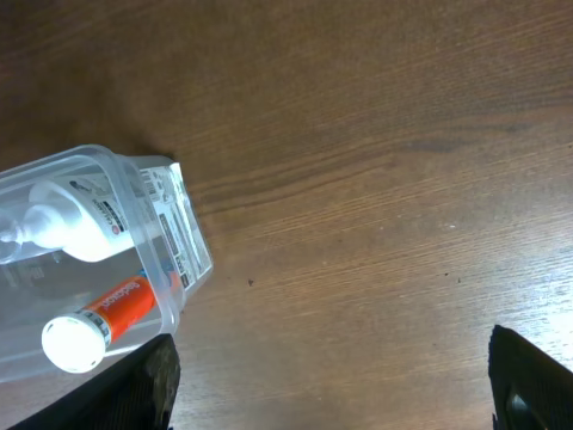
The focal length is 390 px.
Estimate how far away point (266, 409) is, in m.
0.36
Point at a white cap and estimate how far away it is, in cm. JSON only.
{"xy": [75, 342], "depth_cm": 20.3}
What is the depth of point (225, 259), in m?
0.34
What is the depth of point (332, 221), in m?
0.32
